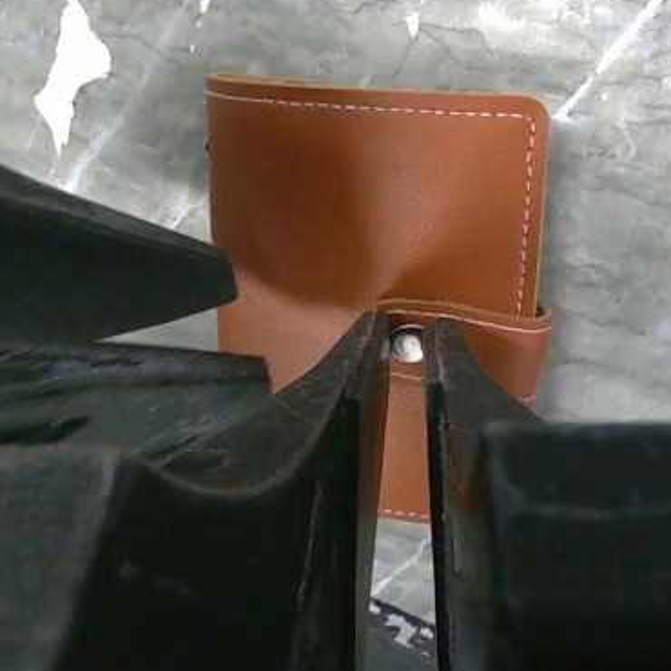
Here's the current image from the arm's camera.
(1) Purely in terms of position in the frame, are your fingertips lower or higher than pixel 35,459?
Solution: Higher.
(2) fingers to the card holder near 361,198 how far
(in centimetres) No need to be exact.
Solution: 3 cm.
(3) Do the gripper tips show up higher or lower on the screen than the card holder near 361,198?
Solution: Lower.
